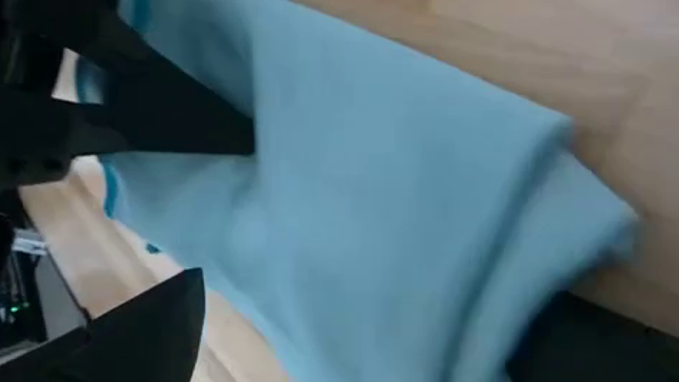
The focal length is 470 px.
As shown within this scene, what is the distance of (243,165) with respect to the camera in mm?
169

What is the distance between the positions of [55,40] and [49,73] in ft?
0.07

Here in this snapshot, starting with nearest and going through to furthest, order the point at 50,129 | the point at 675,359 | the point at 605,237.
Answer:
the point at 675,359 → the point at 605,237 → the point at 50,129

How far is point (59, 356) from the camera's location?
6.0 centimetres

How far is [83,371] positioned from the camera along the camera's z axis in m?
0.06

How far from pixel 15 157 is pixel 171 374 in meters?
0.10

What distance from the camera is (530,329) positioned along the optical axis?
0.09 metres

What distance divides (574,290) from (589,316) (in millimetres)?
19

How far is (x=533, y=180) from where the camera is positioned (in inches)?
3.76

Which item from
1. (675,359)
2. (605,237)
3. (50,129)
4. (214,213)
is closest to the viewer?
(675,359)

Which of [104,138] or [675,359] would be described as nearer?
[675,359]

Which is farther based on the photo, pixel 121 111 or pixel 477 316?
pixel 121 111

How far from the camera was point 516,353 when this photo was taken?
9.7 centimetres

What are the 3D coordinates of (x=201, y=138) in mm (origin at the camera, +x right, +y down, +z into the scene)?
(-49, -18, 160)

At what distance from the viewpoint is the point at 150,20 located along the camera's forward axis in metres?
0.17

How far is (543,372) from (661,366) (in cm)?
2.6

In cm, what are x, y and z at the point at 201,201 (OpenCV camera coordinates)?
(-5.5, 0.4, 17.9)

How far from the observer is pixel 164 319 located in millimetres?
78

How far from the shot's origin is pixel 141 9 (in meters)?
0.17

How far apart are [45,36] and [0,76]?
1.9cm

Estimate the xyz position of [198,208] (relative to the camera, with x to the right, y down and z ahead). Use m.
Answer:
(-0.056, 0.007, 0.180)

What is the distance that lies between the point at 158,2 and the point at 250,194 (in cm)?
7.9
